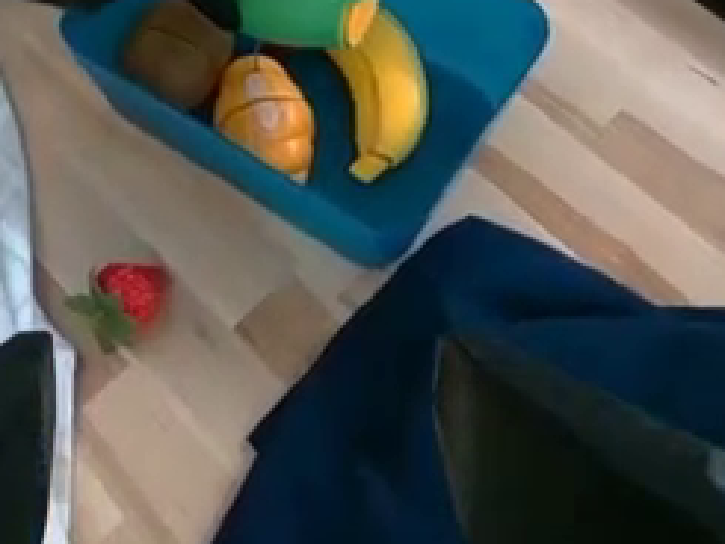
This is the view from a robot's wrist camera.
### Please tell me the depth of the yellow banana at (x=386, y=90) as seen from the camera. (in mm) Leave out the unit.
440

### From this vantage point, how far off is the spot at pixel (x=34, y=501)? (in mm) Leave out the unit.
91

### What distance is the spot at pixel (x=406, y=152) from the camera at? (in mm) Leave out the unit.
445

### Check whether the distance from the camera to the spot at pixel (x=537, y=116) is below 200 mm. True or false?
False.

